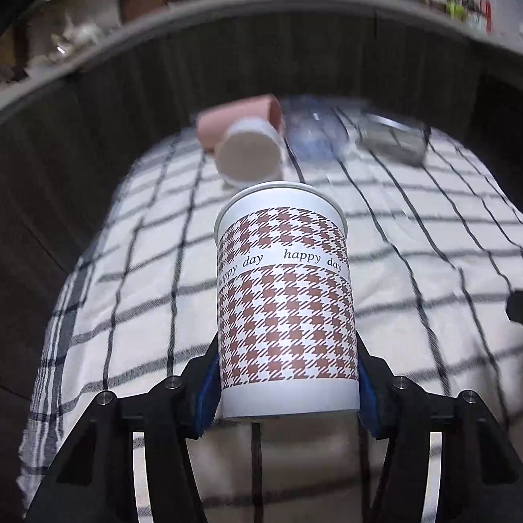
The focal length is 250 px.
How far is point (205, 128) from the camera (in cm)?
28.1
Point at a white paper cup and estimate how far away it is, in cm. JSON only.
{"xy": [285, 311], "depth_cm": 8.1}
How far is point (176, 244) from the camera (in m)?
0.211
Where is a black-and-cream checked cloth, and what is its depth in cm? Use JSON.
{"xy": [440, 248], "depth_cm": 19.4}
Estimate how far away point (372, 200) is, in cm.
23.7
